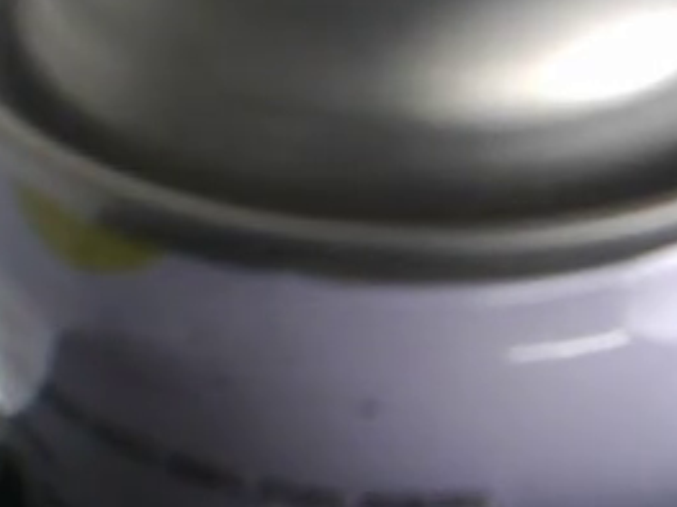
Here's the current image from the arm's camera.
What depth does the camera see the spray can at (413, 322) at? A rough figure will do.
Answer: Around 6 cm.
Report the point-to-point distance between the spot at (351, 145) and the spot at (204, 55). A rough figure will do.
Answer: Around 1 cm.
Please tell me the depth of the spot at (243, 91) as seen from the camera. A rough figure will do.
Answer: Around 7 cm.
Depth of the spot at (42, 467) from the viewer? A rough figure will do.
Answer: Around 9 cm.
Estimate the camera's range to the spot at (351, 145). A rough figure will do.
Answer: Around 7 cm.
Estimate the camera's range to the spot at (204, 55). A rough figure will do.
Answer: Around 7 cm.
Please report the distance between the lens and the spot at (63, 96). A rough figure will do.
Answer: Around 7 cm.
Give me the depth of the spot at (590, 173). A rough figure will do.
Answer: Around 7 cm.
